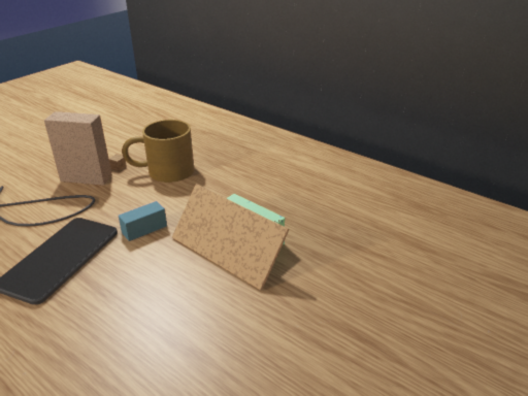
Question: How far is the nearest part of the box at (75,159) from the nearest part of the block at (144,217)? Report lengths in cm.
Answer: 13.5 centimetres

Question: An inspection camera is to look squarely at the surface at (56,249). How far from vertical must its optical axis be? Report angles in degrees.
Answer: 0°

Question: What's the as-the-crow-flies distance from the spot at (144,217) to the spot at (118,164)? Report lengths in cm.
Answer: 19.3 centimetres

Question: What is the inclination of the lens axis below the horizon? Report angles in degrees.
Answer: 33°

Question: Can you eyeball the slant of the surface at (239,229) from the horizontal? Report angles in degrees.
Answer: 50°

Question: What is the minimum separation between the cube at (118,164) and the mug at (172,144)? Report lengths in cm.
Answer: 2.4 centimetres

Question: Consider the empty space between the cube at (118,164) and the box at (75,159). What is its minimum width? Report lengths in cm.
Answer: 1.6 centimetres

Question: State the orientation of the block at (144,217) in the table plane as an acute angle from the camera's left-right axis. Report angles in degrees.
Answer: 37°

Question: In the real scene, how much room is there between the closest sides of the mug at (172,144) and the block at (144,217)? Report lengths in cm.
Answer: 9.8 centimetres

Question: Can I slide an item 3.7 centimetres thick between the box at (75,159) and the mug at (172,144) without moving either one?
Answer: No

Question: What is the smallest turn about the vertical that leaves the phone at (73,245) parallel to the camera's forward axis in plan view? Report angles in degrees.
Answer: 23°

